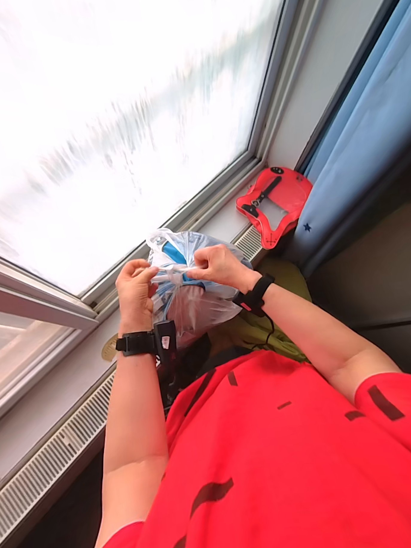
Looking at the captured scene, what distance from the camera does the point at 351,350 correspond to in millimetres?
325

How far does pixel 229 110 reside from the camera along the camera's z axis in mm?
680

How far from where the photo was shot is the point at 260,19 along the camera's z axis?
21.11 inches

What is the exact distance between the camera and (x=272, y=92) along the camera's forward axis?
753mm

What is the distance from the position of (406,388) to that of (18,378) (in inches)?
33.50

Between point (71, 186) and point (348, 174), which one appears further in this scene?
point (348, 174)

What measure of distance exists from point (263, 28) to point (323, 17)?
0.162 metres

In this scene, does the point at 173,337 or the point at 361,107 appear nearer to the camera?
the point at 173,337

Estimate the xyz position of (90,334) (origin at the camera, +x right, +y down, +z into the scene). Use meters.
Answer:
(-0.365, 0.191, 0.716)

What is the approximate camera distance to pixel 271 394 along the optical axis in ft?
1.023

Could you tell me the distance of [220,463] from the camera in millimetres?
213

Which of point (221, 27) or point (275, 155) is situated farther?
point (275, 155)

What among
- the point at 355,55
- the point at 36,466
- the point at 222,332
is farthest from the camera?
the point at 222,332

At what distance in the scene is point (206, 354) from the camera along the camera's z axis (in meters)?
1.221

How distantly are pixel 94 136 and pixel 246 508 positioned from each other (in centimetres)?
53.7

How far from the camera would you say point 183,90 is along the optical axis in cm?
50.1

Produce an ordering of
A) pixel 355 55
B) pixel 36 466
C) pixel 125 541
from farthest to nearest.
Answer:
pixel 36 466
pixel 355 55
pixel 125 541

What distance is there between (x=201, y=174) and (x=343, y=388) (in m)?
0.736

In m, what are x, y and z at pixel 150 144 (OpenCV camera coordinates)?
(-0.127, -0.300, 0.525)

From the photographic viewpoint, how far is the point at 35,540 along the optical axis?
90.5 cm

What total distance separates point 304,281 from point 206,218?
0.601 metres

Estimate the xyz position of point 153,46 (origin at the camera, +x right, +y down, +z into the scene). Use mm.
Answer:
(-90, -395, 392)

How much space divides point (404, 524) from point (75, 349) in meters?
0.789
